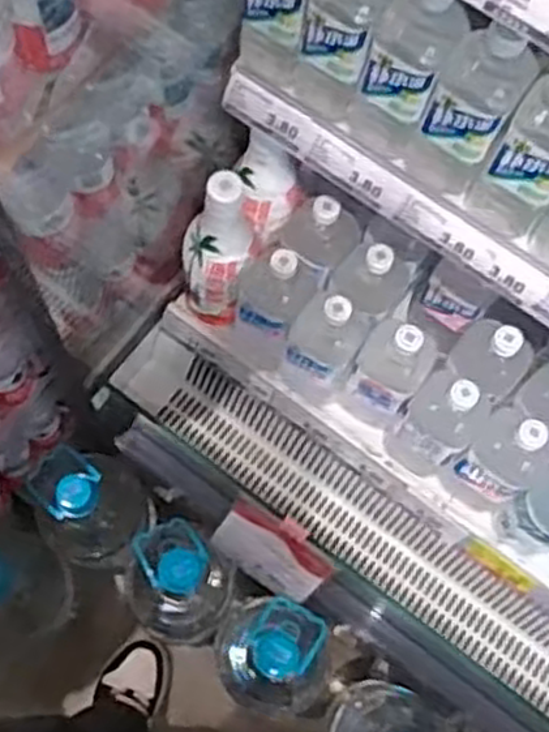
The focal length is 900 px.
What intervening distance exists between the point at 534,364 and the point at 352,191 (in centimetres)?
34.0

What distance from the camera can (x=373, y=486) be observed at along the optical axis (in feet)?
3.85

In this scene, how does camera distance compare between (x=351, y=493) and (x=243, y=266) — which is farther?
(x=351, y=493)

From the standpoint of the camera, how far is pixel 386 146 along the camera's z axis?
2.735 ft

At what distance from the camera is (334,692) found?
1424 mm

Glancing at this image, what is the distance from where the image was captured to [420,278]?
1.12 metres

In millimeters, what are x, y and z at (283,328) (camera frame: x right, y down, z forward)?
(10, -44, 1045)

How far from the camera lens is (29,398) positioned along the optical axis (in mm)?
1071

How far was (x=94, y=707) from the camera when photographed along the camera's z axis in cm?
134.9

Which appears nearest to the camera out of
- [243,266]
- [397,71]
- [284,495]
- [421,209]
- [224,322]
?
[397,71]

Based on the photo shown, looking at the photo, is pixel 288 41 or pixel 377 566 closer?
pixel 288 41

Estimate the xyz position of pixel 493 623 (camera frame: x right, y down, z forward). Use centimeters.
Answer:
(28.3, 33.4, 119.3)

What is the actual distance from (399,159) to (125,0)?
0.28 metres

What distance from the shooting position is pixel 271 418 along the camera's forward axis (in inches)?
47.80

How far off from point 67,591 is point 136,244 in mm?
528

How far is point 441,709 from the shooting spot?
138.6 centimetres

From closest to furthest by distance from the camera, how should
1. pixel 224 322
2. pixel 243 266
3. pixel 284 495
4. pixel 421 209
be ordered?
1. pixel 421 209
2. pixel 243 266
3. pixel 224 322
4. pixel 284 495

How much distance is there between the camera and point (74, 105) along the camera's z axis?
0.77 m

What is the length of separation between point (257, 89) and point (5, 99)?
11.18 inches

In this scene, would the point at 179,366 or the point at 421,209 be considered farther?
the point at 179,366

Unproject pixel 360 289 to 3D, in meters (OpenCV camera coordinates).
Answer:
(0.100, -0.090, 1.065)

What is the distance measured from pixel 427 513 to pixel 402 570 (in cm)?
12.8

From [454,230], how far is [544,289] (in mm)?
96
